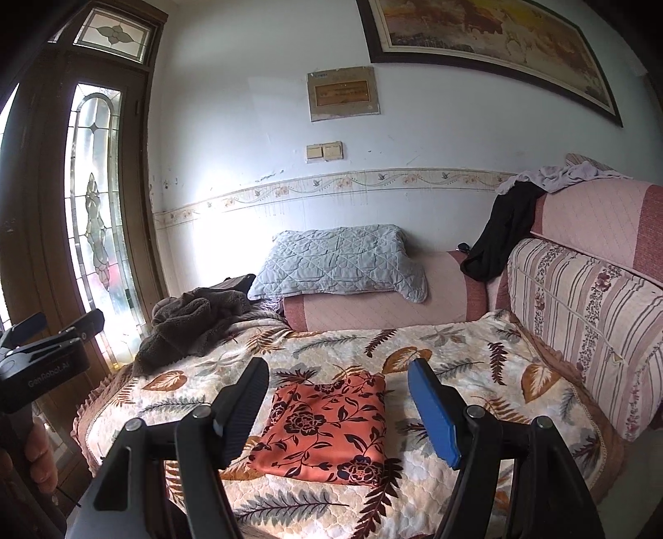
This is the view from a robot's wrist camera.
**So which is further, the point at column 542, row 204 or the point at column 121, row 312? Tell me briefly.**
Probably the point at column 121, row 312.

**Along the viewing direction, how far away is the brown fleece garment? Answer in a sentence. If it isn't there, say "n/a".**
The brown fleece garment sits about 806 millimetres away.

**Which of these is closer to the viewer: the point at column 269, row 362 or the point at column 453, row 110? Reply in plain English.**
The point at column 269, row 362, by the look of it.

**Where in the image can you see the grey quilted pillow? If it isn't there, say "n/a".**
column 340, row 261

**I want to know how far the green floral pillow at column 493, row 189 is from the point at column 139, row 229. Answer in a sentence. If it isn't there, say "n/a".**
n/a

